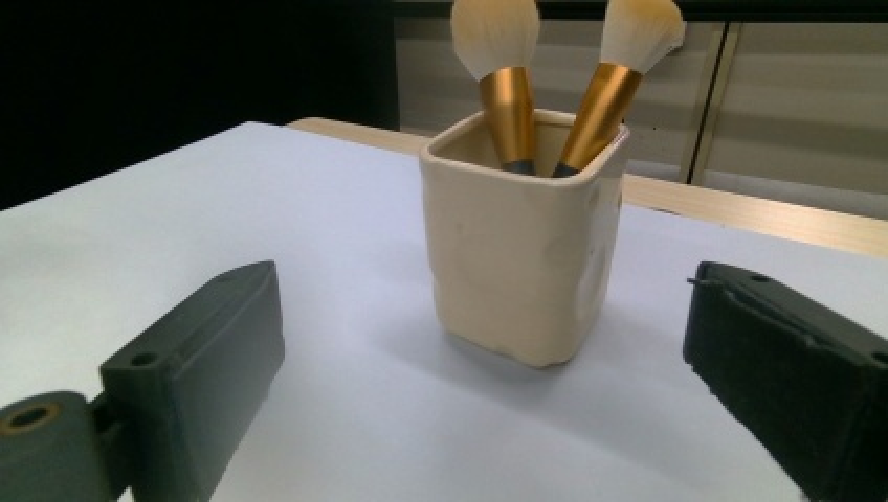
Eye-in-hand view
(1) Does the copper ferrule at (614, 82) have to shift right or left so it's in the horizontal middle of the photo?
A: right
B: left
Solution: B
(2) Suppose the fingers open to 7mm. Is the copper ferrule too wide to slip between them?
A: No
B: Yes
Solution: B
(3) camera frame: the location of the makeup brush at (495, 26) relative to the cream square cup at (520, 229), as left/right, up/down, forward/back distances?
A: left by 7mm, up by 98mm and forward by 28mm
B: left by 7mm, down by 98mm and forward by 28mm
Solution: A
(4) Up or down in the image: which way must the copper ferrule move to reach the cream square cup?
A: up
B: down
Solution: B
